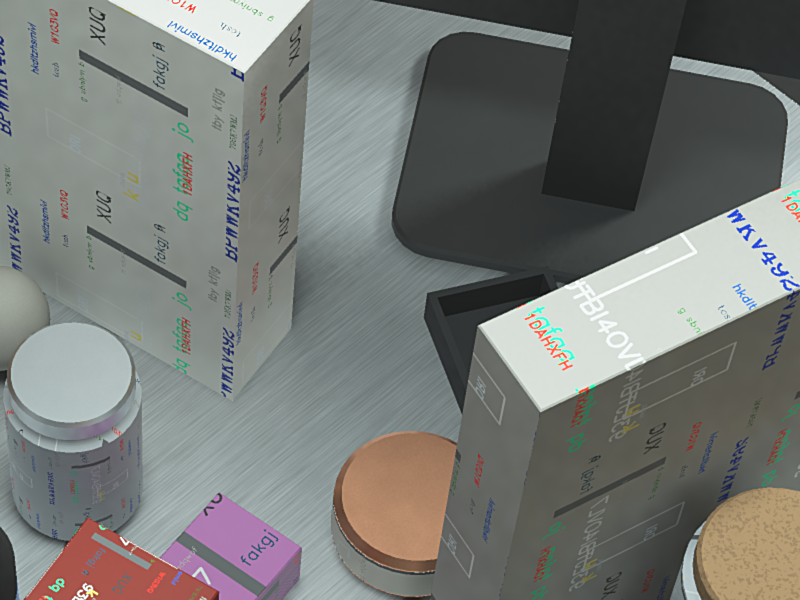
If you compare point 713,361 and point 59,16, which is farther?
point 59,16

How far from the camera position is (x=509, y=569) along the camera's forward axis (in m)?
1.161

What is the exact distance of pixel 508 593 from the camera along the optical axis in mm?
1183

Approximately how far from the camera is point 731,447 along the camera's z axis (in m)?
1.194

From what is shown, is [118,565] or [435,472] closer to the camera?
[118,565]

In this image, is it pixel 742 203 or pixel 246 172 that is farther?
pixel 742 203

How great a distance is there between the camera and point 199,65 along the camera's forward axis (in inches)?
45.96

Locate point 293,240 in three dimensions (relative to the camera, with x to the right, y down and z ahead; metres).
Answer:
(-0.056, -0.032, 1.334)

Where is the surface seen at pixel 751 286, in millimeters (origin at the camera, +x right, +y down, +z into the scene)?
(153, -6, 1095)

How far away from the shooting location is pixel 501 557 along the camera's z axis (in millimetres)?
1158

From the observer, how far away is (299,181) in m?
1.295

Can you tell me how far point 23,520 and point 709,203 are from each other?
440 millimetres

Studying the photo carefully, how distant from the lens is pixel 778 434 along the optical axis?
1214mm

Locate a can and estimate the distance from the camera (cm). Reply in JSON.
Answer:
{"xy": [393, 510], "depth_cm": 130.3}

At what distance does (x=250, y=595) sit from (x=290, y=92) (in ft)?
0.837

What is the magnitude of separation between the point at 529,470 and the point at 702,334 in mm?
95

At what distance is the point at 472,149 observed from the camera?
4.850ft

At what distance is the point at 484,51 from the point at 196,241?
1.027 feet
